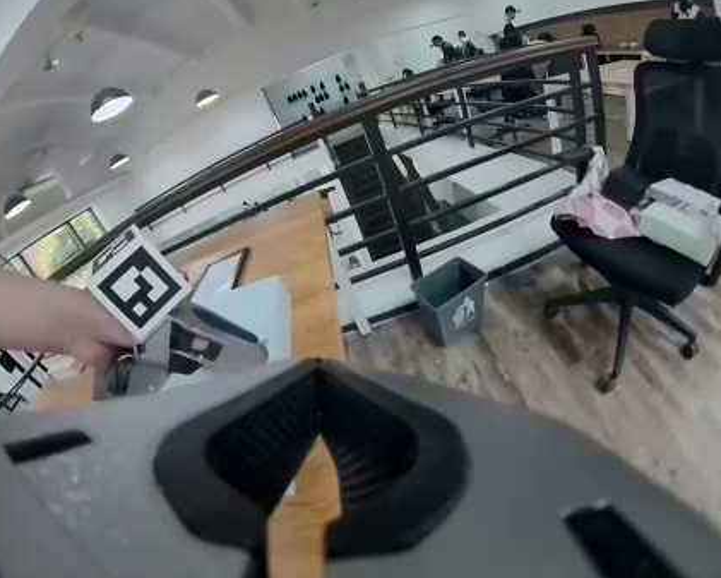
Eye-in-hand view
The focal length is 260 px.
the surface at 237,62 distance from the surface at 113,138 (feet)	12
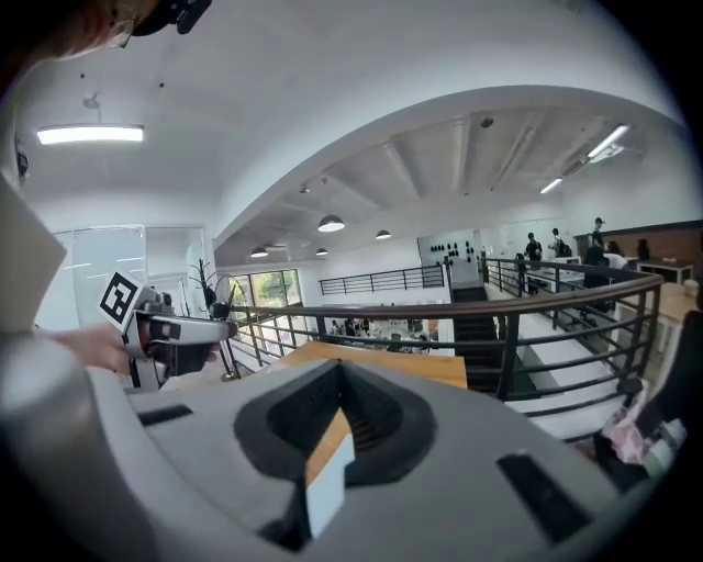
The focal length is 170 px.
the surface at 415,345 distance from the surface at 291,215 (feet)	18
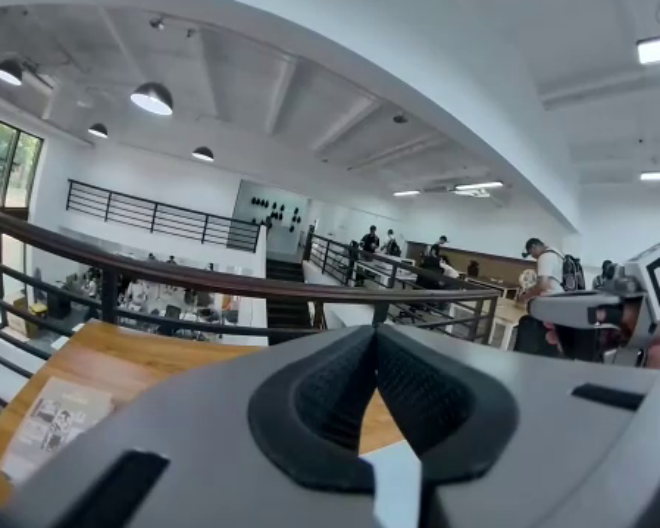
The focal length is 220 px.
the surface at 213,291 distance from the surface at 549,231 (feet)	20
